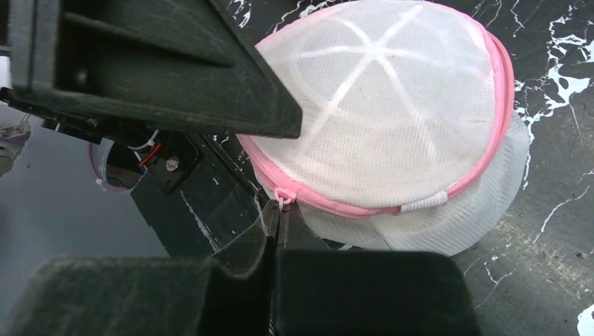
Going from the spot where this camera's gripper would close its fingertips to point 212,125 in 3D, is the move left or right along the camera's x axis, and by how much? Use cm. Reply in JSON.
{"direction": "left", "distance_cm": 2.2}

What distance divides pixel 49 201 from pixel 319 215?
519mm

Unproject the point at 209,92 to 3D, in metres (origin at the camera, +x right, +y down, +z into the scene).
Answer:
(-0.030, -0.027, 0.104)

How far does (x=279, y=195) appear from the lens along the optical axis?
13.5 cm

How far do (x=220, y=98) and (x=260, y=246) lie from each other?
0.174ft

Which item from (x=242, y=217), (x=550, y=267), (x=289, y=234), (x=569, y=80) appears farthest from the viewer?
(x=242, y=217)

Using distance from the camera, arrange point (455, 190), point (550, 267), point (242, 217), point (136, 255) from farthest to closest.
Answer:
point (136, 255), point (242, 217), point (550, 267), point (455, 190)

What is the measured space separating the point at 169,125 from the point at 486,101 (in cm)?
14.4

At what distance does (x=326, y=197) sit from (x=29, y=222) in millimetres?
568

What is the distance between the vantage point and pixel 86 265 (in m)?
0.033

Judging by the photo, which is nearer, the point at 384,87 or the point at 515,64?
the point at 384,87

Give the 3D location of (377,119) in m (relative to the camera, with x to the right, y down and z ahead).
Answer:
(0.037, -0.024, 0.141)

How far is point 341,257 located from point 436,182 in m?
0.123

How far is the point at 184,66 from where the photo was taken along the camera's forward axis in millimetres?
101

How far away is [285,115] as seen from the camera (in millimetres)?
114

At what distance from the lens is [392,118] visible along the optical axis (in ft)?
0.462

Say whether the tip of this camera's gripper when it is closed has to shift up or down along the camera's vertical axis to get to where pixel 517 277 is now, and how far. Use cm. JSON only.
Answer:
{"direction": "down", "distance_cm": 5.8}

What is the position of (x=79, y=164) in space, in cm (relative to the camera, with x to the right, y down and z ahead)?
(-33.7, -1.1, 46.5)

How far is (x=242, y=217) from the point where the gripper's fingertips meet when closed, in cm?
18.4

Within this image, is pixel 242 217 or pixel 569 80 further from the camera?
pixel 242 217

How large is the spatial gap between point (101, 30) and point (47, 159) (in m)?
0.555

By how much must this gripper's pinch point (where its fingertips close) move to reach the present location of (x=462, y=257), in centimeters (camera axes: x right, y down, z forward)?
(13.4, 4.9, 8.1)

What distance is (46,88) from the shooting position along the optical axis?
79 mm

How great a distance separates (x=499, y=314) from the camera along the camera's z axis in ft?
0.699

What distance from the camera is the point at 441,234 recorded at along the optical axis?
0.522 feet

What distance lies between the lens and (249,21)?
38.9cm

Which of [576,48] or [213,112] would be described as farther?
[576,48]
